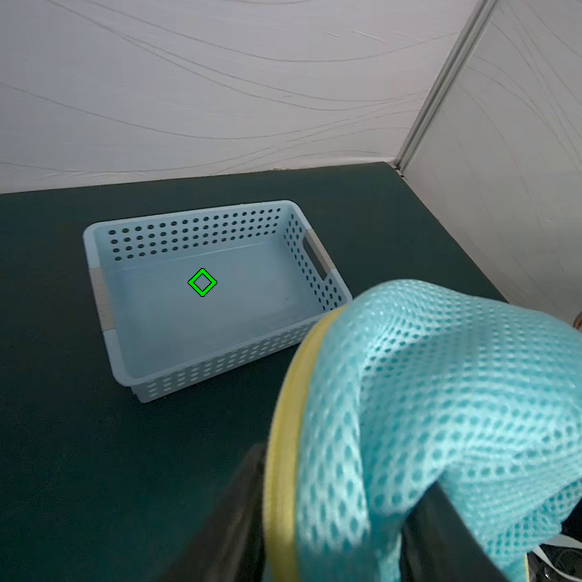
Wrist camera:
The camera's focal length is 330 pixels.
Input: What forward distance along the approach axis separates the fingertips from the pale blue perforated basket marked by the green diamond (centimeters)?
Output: 36.5
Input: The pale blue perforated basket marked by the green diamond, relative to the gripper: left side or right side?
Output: left
